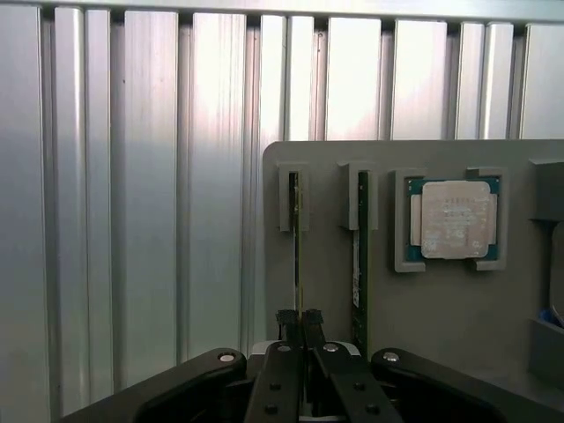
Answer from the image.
The grey tray at (441, 300) has a depth from the camera of 207 mm.
From the viewpoint of this photo, the square processor at (453, 219) is 191 mm away.
From the lens, point (519, 147) is about 204 mm away.
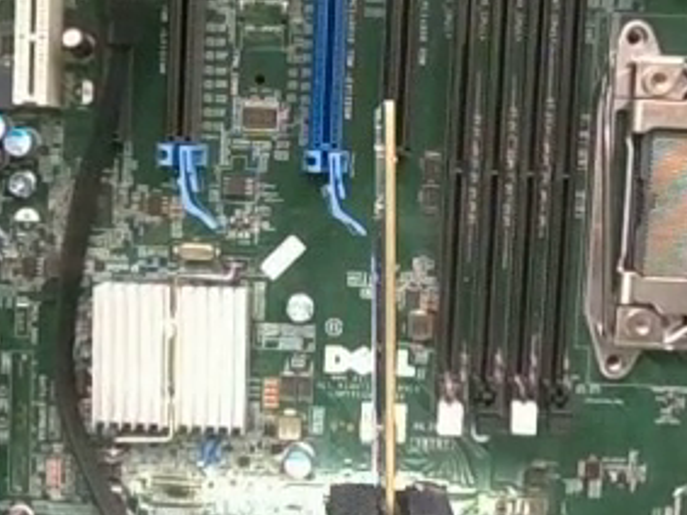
Point (685, 202) has a depth from the camera of 275 mm.
From the viewpoint of this photo, point (321, 465) is 286 mm away.
From the lens, point (173, 241) is about 280 mm away.
